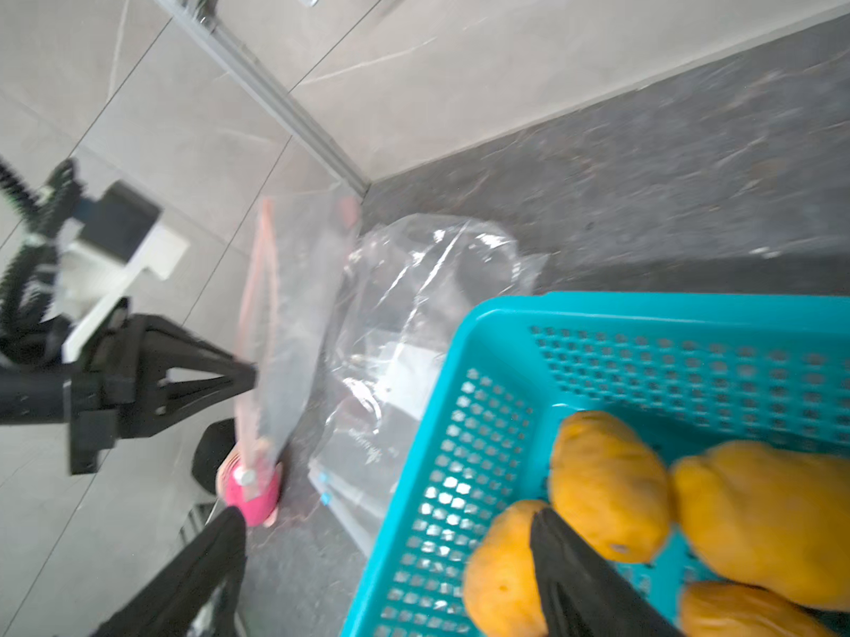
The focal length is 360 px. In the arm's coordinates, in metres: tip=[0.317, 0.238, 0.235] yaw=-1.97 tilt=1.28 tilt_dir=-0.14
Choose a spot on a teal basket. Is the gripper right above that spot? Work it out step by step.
Teal basket: at (799, 372)
Where the gripper would land: (627, 599)
Error right in the image ≈ 0.117 m
Error up in the image ≈ 0.065 m
Image right, in the arm's axes = (cos(yaw), sin(yaw)) = (cos(-1.97), sin(-1.97)) = (-0.389, -0.921)
Image up, in the arm's axes = (-sin(yaw), cos(yaw)) = (0.921, -0.389)
Move = error right × image right + error up × image up = 0.117 × (-0.389, -0.921) + 0.065 × (0.921, -0.389) = (0.014, -0.133) m
New position = tip + move = (0.317, 0.238) + (0.014, -0.133) = (0.331, 0.105) m
Distance to move = √(0.014² + (-0.133)²) = 0.134 m
Lined up (within 0.02 m)? 0.134 ≥ 0.02, so no
